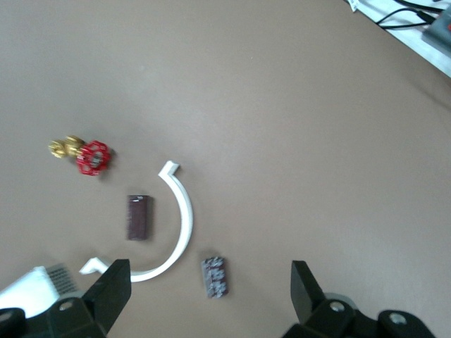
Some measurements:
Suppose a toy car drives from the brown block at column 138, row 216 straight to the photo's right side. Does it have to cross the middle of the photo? yes
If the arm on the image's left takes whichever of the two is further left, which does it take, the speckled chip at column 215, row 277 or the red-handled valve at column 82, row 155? the red-handled valve
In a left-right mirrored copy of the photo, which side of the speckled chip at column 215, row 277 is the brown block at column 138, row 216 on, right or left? right
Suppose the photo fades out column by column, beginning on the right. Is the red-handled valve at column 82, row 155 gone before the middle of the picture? no
